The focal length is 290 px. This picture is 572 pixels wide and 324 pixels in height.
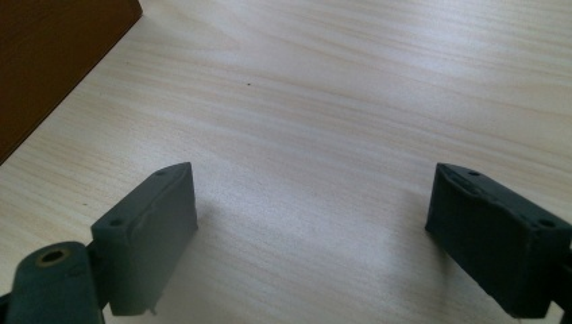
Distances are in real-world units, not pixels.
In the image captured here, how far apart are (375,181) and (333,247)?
30 millimetres

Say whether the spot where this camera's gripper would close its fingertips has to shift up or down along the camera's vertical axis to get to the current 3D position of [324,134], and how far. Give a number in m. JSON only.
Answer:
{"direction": "up", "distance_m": 0.020}

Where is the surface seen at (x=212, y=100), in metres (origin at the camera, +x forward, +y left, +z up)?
(0.130, 0.032, 0.028)

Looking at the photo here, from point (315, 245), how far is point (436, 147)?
64 millimetres

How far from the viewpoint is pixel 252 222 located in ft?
0.342

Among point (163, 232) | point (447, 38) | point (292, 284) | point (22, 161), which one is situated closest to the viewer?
point (163, 232)

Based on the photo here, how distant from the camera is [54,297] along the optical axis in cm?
4.6

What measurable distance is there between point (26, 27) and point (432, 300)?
17.3 centimetres

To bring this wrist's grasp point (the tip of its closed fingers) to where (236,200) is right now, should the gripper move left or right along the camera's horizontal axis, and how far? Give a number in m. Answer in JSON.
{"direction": "left", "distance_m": 0.027}

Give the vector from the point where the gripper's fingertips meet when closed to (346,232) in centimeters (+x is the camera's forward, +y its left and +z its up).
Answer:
(-1.0, -1.2, -1.6)

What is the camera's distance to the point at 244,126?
124 mm

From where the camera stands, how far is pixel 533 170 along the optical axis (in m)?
0.113

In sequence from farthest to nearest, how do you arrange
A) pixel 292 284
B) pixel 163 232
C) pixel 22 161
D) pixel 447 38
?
pixel 447 38 > pixel 22 161 > pixel 292 284 > pixel 163 232

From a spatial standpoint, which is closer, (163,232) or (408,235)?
(163,232)

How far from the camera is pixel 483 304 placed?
91 mm

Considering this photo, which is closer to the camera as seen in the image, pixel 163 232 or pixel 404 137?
pixel 163 232

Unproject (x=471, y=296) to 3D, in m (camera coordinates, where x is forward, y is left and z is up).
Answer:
(0.092, -0.059, -0.043)

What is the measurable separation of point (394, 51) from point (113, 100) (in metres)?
0.134

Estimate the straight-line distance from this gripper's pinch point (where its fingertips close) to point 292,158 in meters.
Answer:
0.012

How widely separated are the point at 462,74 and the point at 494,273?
0.337 feet

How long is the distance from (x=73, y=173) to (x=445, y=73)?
0.167 meters

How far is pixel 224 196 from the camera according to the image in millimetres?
109

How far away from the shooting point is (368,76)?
0.137m

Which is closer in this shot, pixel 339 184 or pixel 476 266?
pixel 476 266

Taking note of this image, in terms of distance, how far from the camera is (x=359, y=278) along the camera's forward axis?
9.5cm

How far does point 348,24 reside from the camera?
154 millimetres

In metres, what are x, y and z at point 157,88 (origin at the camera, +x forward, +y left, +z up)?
(0.134, 0.058, 0.034)
